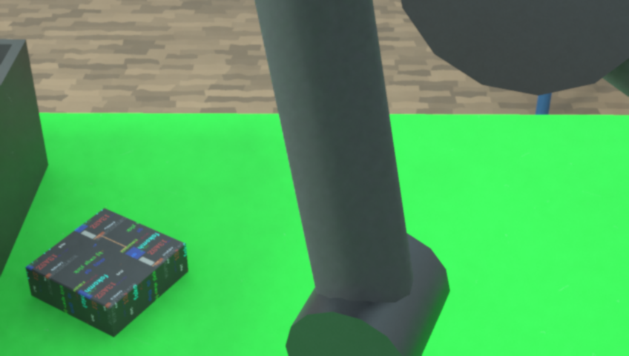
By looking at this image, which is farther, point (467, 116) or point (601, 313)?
point (467, 116)

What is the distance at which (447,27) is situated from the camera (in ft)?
0.77

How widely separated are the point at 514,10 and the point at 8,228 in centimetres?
62.5

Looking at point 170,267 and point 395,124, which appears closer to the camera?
point 170,267

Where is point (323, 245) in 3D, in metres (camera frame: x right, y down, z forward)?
(0.004, 0.029, 0.438)

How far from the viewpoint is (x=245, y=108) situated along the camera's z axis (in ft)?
7.47

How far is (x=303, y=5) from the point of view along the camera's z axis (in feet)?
1.24

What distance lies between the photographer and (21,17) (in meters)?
2.63

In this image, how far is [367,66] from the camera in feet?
1.31

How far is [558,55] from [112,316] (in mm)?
528

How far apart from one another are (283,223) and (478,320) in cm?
17.8

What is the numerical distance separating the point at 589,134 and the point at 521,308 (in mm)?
245

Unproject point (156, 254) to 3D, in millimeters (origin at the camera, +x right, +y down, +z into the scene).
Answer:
(-113, 54, 744)

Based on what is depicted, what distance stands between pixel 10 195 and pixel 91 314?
130 millimetres

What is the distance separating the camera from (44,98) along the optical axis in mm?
2310

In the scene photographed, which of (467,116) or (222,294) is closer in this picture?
(222,294)

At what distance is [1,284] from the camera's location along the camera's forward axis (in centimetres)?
76.0

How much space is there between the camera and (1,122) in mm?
761

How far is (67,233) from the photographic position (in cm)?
80.8

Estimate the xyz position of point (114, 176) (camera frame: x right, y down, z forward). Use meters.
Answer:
(-0.167, -0.002, 0.871)

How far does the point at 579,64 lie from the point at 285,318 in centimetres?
52.6
